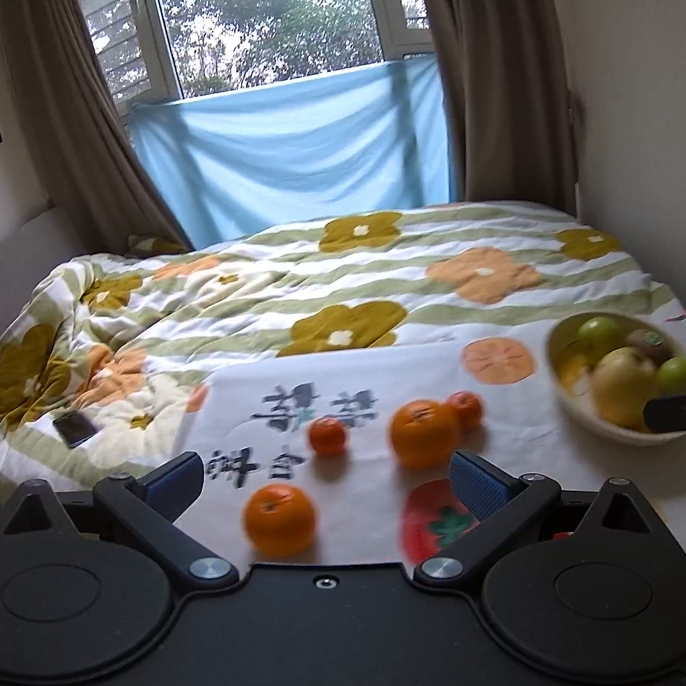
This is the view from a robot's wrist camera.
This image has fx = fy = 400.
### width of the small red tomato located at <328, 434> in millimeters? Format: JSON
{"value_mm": 34}

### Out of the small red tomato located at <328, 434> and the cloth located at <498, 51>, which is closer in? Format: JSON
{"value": "small red tomato"}

